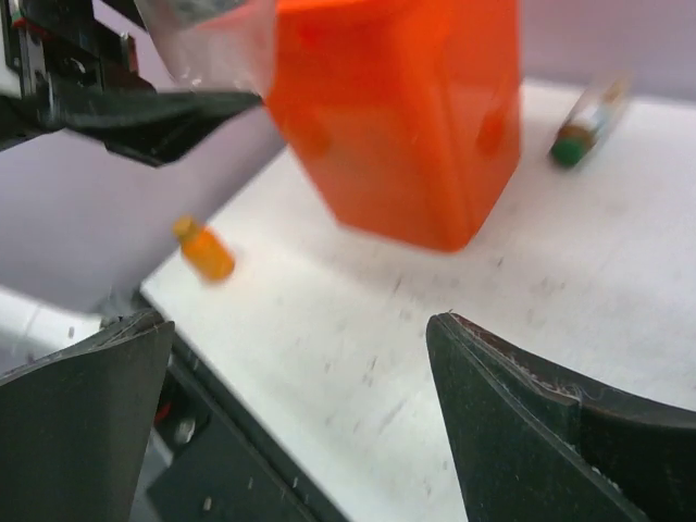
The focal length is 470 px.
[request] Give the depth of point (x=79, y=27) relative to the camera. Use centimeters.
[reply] Approx. 25.5 centimeters.
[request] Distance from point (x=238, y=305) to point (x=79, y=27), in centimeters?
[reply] Approx. 52.3 centimeters.
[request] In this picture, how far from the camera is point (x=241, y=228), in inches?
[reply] Approx. 33.4 inches.
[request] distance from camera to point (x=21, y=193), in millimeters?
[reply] Approx. 685 millimeters.
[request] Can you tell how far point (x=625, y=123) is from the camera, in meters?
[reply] Approx. 0.698 meters.
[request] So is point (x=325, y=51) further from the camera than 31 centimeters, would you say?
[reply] Yes.
